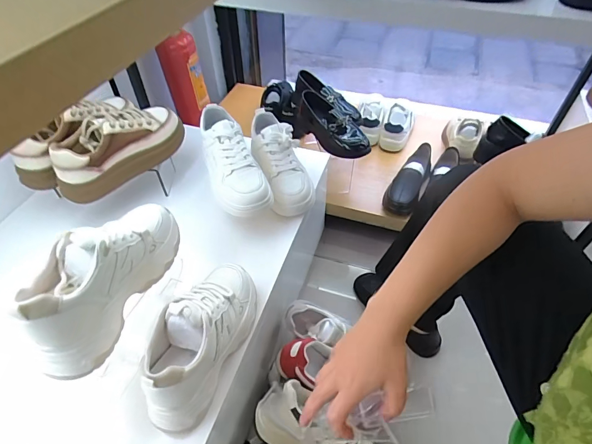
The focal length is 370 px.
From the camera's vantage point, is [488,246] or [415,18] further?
[415,18]

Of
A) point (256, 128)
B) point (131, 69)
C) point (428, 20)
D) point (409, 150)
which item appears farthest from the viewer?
point (409, 150)

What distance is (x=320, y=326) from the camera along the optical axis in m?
0.68

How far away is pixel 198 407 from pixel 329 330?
0.27 metres

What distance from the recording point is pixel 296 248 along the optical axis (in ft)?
3.21

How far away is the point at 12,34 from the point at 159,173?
61.3cm

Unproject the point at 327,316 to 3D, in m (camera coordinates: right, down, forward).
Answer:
(0.058, 0.175, 0.681)

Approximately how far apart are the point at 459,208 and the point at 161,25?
2.439ft

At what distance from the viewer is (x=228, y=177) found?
644 millimetres

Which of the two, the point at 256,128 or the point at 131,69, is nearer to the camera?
the point at 256,128

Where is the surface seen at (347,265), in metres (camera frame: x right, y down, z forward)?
(0.140, 0.117, 1.002)

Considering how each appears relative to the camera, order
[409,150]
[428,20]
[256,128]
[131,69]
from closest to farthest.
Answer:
[428,20] → [256,128] → [131,69] → [409,150]

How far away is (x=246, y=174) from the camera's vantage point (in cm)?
64.7

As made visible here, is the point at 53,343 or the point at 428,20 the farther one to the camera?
the point at 428,20

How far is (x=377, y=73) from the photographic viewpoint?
6.709ft

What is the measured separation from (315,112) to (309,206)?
13.98 inches

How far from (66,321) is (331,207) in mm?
706

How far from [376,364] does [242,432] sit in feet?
1.32

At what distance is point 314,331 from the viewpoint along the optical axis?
68.0 centimetres

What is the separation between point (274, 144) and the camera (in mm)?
715

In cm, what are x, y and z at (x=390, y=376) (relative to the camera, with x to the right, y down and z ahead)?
(10.1, 16.5, 39.3)

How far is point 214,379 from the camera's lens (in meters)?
0.50

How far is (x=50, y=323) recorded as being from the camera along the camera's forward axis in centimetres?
36.3
